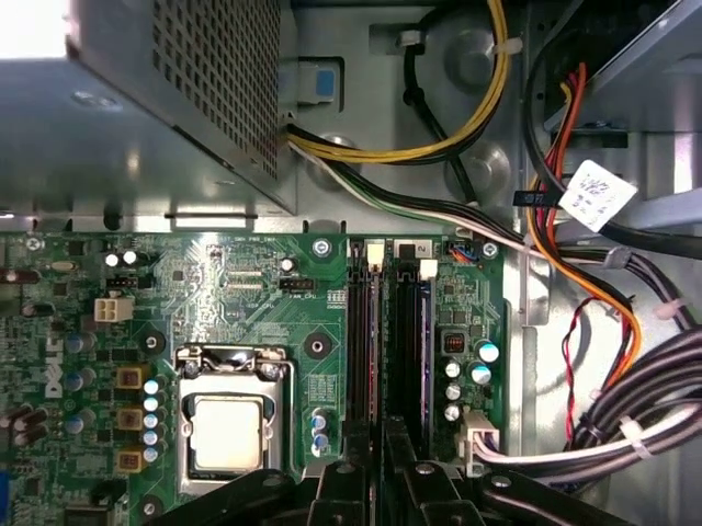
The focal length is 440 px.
Measure how far the processor at (228, 432) and the spot at (463, 78) are from each other. Round it. Tell me briefly.
My estimate is 19cm.
Find the depth of the processor at (228, 432). Round it. Tell me briefly.
The camera is 19cm from the processor at (228, 432).
Estimate the depth separation of the spot at (123, 361) relative to the spot at (602, 56). Round it. Tell me briefly.
Around 6cm, I think.
